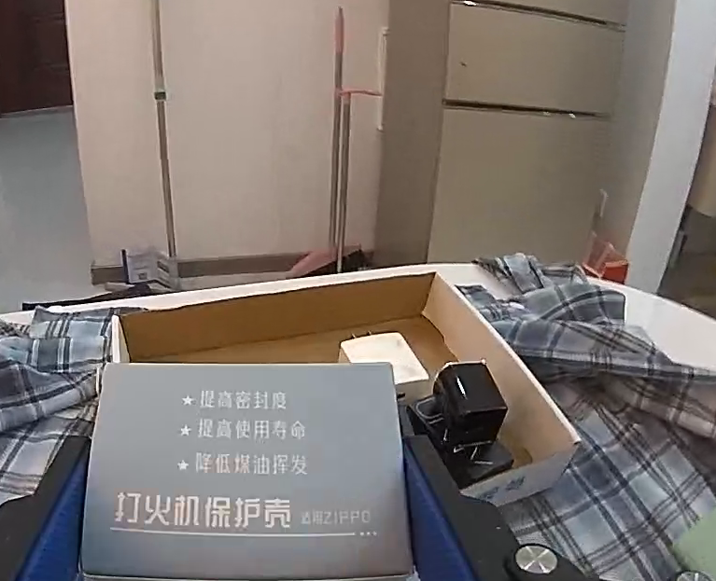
The grey box at pixel (245, 479) and the spot at (526, 570): which is further from the camera?
Answer: The grey box at pixel (245, 479) is the farther one.
In this image, which is closer: the spot at (72, 311) or the spot at (45, 190)?
Answer: That's the spot at (72, 311).
How far does the camera sit from the spot at (146, 324)? Roughly is fine.
Answer: Approximately 36 cm.
What's the camera's distance to the spot at (536, 69)? Roughly is fine.
Answer: 129 cm.
Could you estimate how far the spot at (78, 231) is from the camera? Roughly is fine.
Answer: 210 cm.
